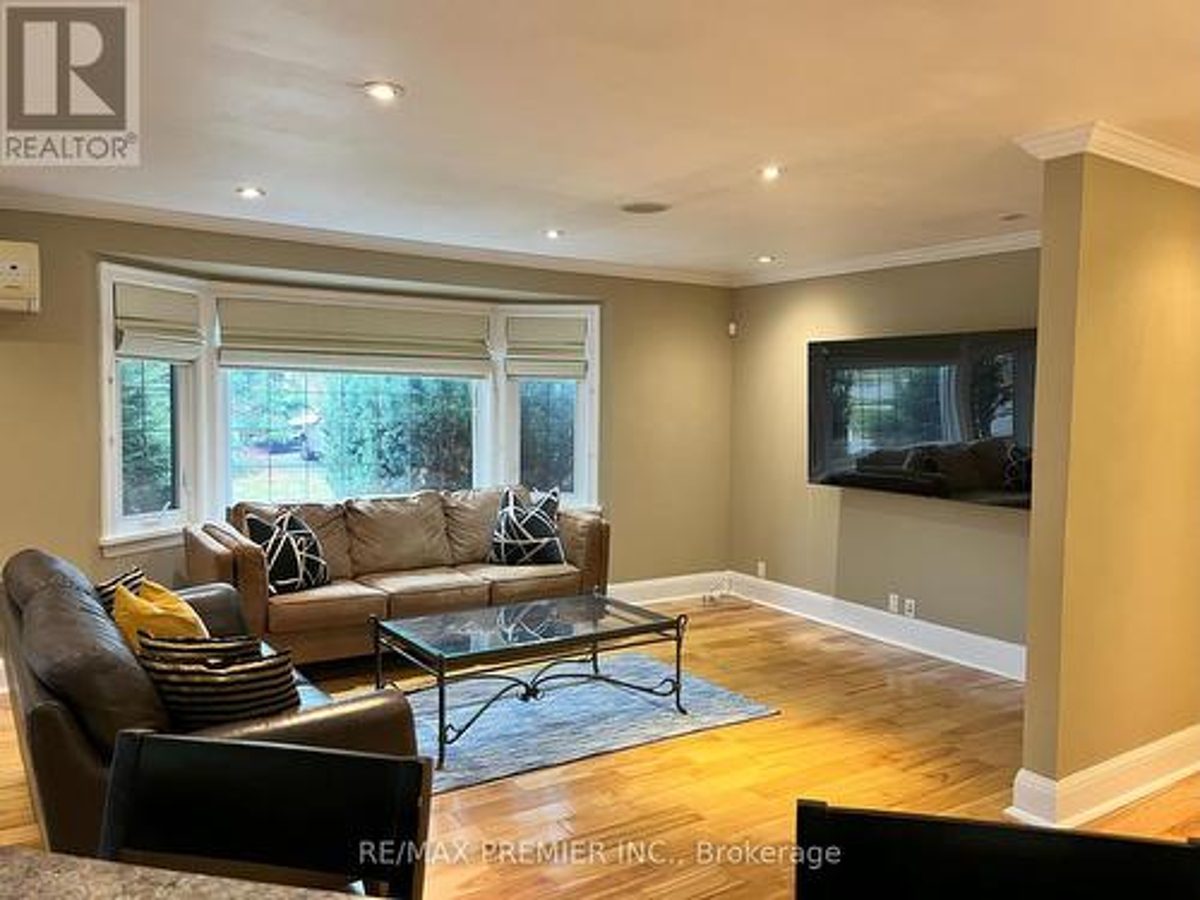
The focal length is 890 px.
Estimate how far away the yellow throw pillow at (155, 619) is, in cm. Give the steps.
Endpoints: (114, 623), (192, 607)
Physical span ~ 24.9 cm
Span in the image = sqrt((192 - 114)**2 + (623 - 607)**2) = 80 px
Distance from the camera = focal length * physical span / span in the image = 890 * 24.9 / 80 = 277.0 cm
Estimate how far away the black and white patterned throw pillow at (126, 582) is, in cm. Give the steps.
Endpoints: (100, 604), (139, 568)
Physical span ~ 19.2 cm
Span in the image = sqrt((139 - 100)**2 + (604 - 568)**2) = 53 px
Distance from the camera = focal length * physical span / span in the image = 890 * 19.2 / 53 = 322.4 cm
